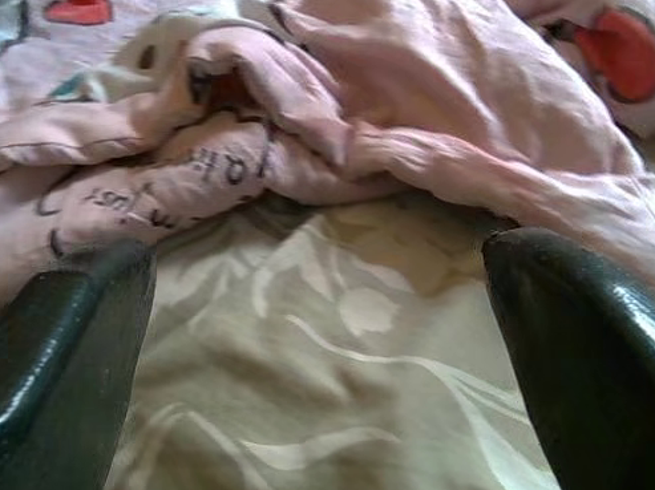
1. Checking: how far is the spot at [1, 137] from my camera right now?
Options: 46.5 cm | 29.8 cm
29.8 cm
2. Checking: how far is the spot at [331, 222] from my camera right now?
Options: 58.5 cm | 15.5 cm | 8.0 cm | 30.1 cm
30.1 cm
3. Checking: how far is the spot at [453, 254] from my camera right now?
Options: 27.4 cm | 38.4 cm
27.4 cm
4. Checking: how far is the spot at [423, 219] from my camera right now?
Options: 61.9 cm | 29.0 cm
29.0 cm
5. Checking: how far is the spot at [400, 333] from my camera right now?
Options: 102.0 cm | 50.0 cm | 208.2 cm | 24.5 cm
24.5 cm
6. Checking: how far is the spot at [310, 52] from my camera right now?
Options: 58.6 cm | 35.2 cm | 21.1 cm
35.2 cm
